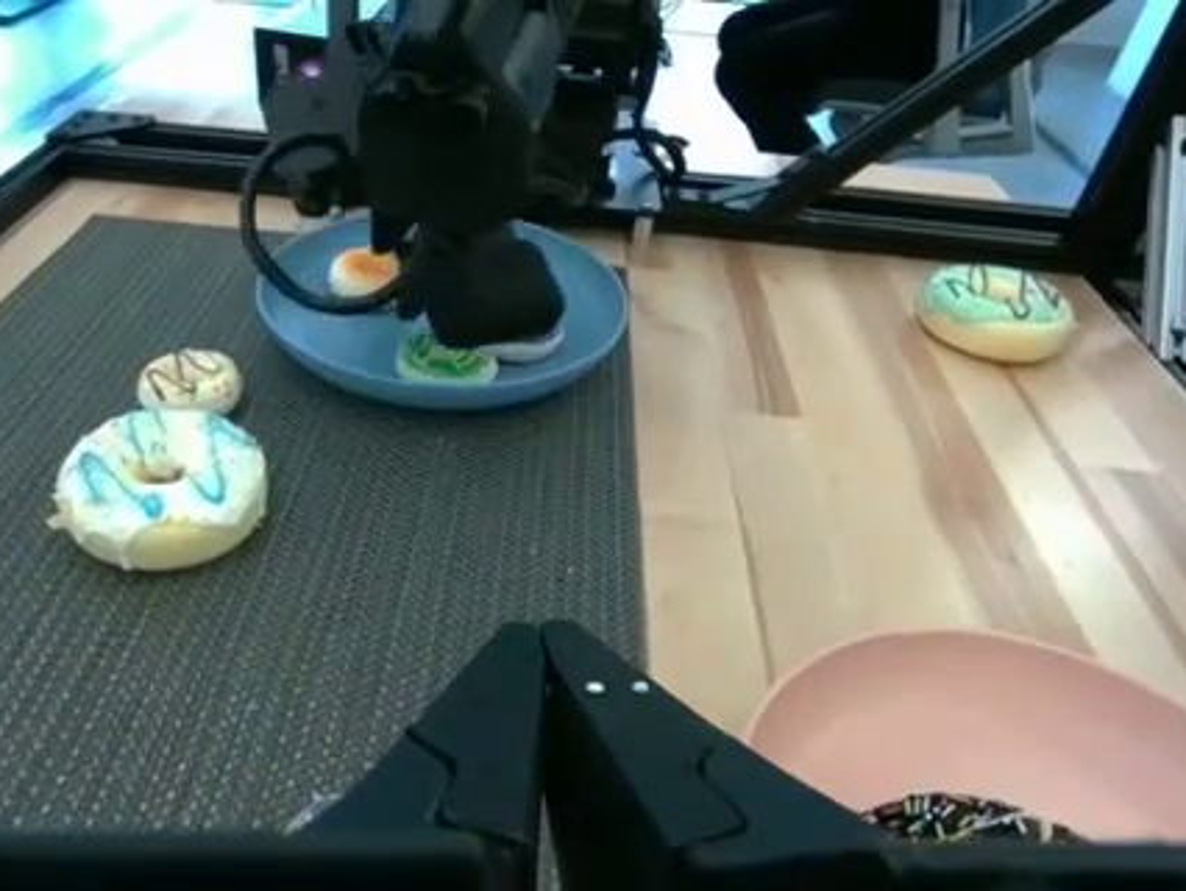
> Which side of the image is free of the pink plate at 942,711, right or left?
Left
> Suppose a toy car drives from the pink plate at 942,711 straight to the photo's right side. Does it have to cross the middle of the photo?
No
